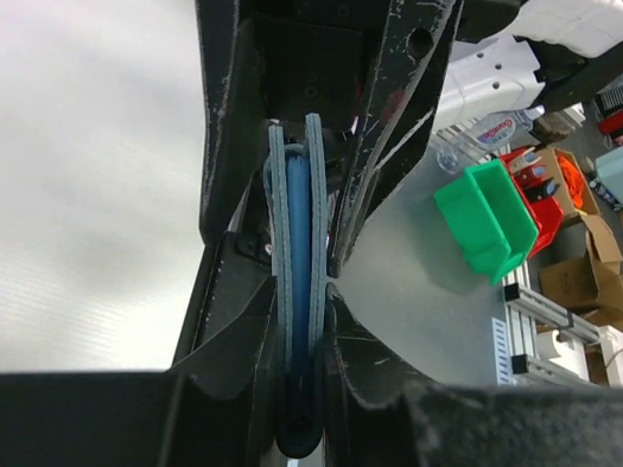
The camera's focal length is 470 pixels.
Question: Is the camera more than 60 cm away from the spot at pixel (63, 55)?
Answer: no

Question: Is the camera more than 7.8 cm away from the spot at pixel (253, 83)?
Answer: yes

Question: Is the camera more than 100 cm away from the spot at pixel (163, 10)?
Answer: no

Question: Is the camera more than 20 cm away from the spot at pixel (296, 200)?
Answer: no

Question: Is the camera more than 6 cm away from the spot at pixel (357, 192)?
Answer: yes

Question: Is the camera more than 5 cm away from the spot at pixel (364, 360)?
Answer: yes

